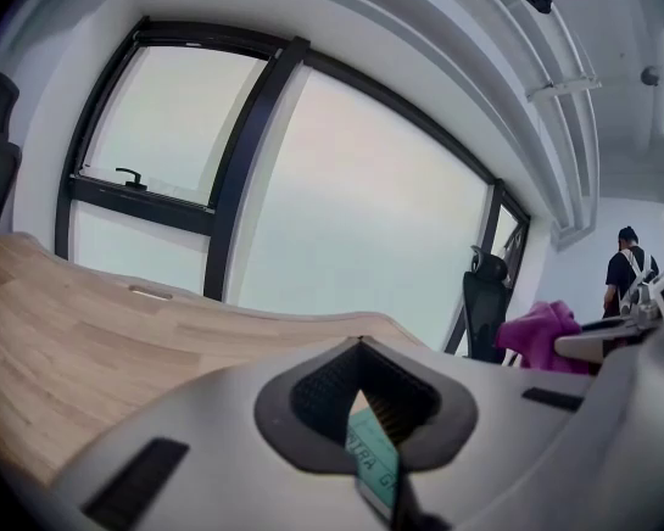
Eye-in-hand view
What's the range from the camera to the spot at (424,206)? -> 35.1 inches or so.
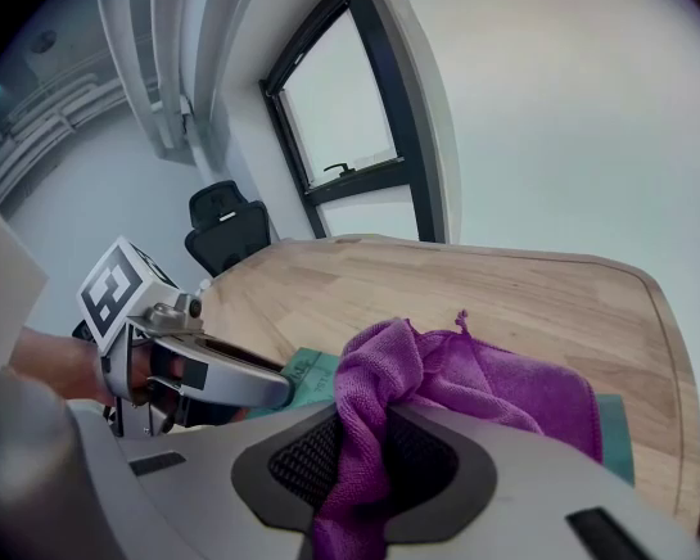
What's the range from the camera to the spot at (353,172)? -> 35.2 inches or so.
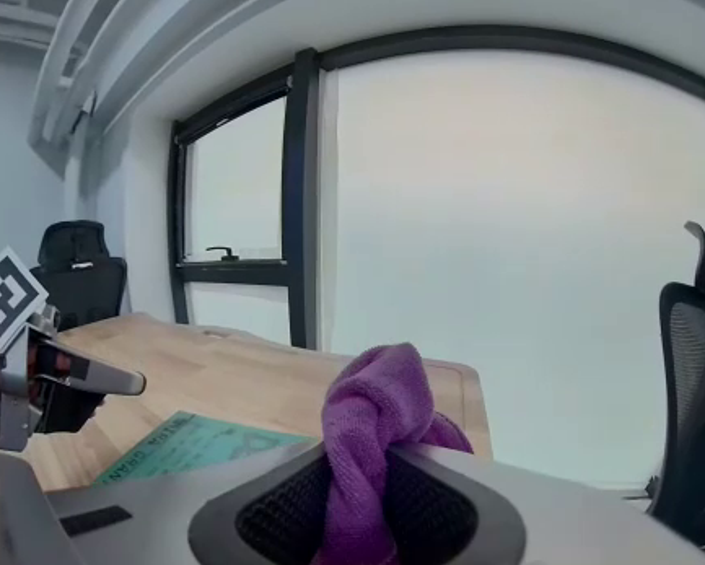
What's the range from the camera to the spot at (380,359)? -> 4.1 inches or so.
